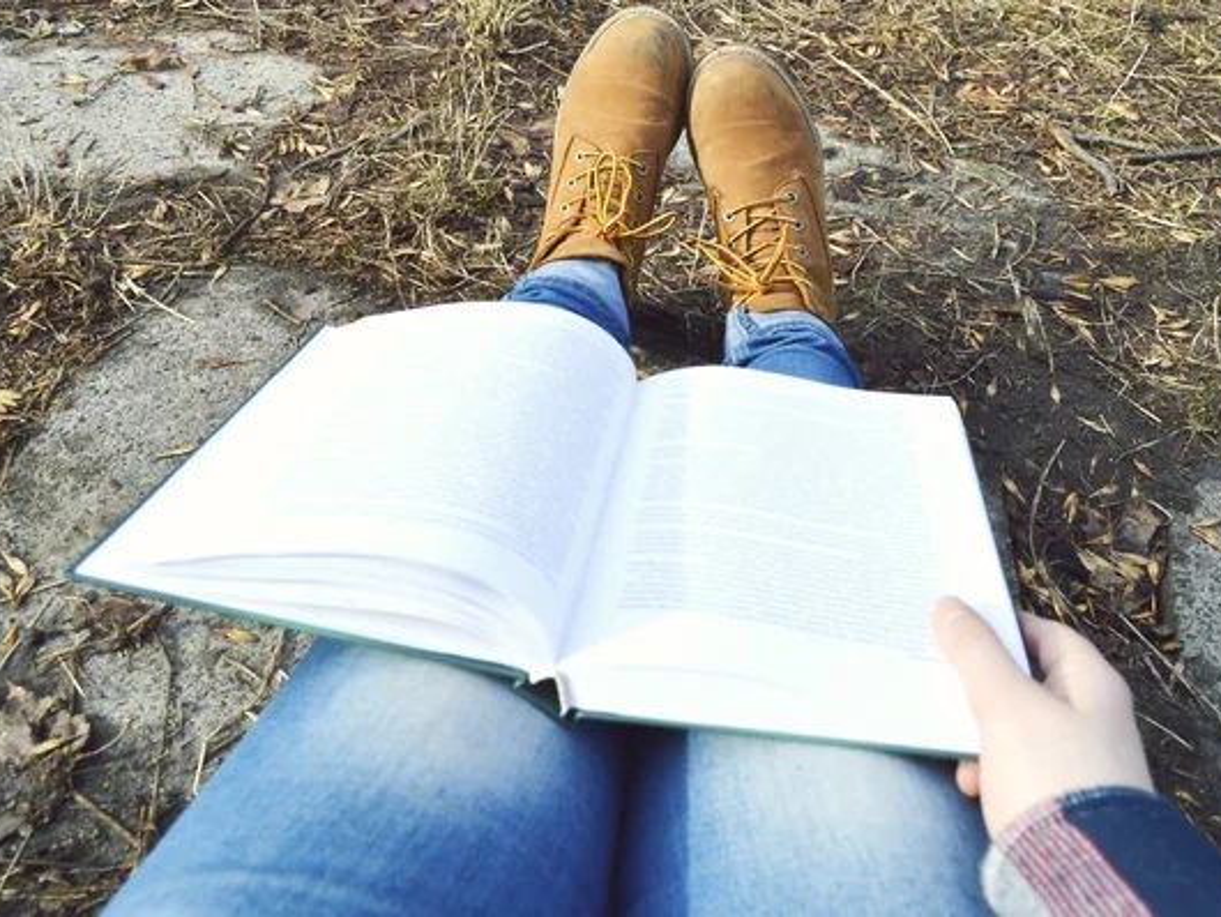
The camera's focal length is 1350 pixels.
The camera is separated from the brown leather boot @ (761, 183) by 91.0 cm.
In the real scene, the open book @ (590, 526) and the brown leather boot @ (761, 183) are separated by 41.9 cm, point to point.
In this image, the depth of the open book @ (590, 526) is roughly 56.4 cm.
